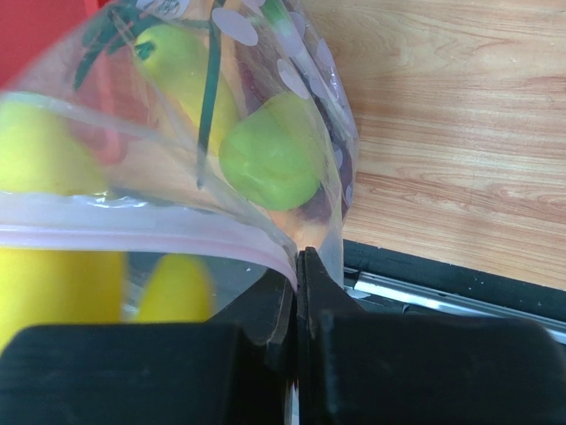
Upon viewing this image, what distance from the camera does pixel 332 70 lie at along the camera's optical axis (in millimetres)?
313

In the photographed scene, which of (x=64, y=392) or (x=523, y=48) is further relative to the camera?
(x=523, y=48)

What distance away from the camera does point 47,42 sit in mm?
414

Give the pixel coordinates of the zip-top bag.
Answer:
(100, 142)

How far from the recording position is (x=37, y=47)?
0.421 metres

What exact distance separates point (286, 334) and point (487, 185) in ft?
0.963

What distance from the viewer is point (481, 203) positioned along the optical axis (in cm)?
31.6

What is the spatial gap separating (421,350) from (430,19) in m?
0.319

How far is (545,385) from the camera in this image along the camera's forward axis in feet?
0.097

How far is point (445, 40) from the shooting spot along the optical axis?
0.289m

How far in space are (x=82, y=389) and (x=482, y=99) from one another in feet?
1.083

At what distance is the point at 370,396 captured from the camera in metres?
0.030

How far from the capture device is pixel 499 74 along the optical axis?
0.929 feet

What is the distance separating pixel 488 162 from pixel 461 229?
0.063 metres

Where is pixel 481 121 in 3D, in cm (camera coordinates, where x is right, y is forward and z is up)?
(15.9, 29.7, 7.3)

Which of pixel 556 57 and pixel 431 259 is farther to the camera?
pixel 431 259

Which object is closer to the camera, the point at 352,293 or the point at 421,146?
the point at 421,146

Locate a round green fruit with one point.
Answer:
(269,164)

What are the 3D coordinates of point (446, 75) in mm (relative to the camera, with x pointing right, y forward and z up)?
(130, 296, 109)
